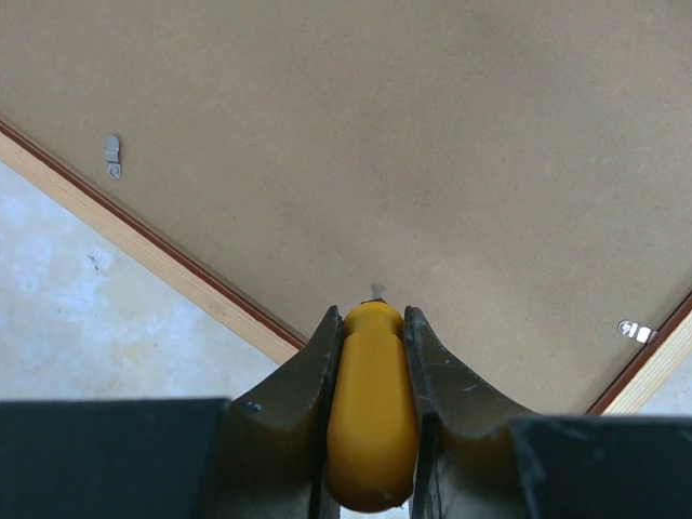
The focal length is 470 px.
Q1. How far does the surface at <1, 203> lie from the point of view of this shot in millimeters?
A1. Looks like 295 millimeters.

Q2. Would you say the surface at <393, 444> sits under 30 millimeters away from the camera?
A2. no

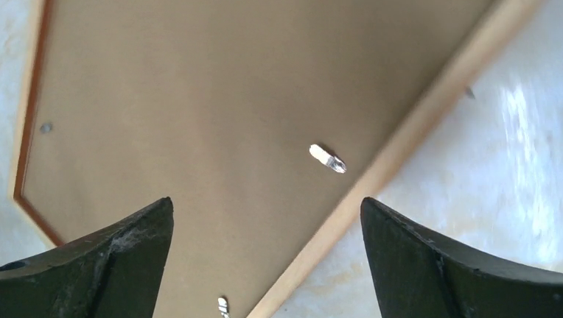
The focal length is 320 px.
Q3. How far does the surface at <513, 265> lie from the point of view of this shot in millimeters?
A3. Looks like 76 millimeters.

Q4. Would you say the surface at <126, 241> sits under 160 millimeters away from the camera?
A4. yes

